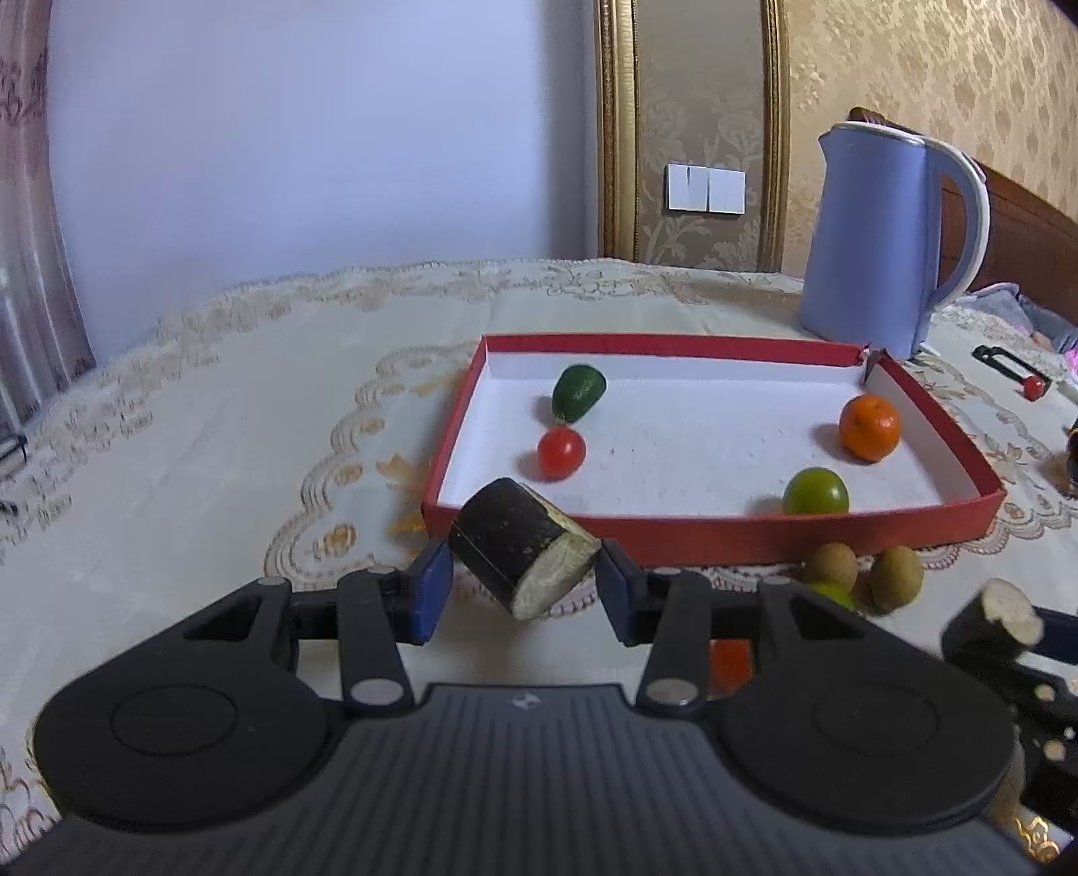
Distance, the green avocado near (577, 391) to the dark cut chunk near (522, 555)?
18.5 centimeters
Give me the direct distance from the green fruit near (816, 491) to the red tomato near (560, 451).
13.1 centimeters
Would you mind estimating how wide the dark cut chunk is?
4.0 centimeters
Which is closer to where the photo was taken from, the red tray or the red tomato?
The red tray
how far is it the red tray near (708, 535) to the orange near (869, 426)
15.6 centimeters
